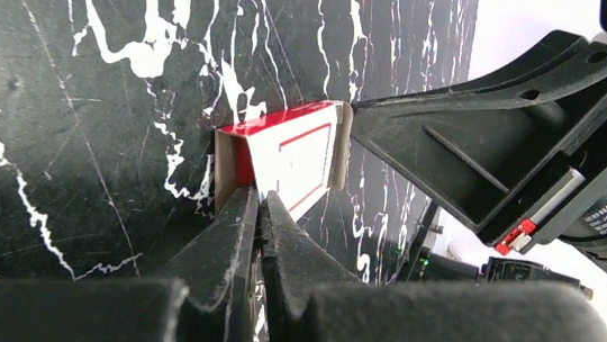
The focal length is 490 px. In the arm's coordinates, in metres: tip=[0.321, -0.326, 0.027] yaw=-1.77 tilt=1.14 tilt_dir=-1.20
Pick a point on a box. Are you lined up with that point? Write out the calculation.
Box: pixel (281, 152)
Going straight down, the gripper lands at: (228, 189)
Gap right in the picture ≈ 0.013 m
Gap up in the picture ≈ 0.011 m
Picture right, in the arm's axes = (cos(yaw), sin(yaw)) = (cos(-1.77), sin(-1.77)) = (-0.198, -0.980)
Picture up, in the arm's axes = (-sin(yaw), cos(yaw)) = (0.980, -0.198)
Move = gap right × picture right + gap up × picture up = 0.013 × (-0.198, -0.980) + 0.011 × (0.980, -0.198) = (0.008, -0.015) m
New position = tip + move = (0.321, -0.326) + (0.008, -0.015) = (0.329, -0.341) m
Length of the move = √(0.008² + (-0.015)²) = 0.017 m
Lined up (within 0.02 m)? 0.017 < 0.02, so yes
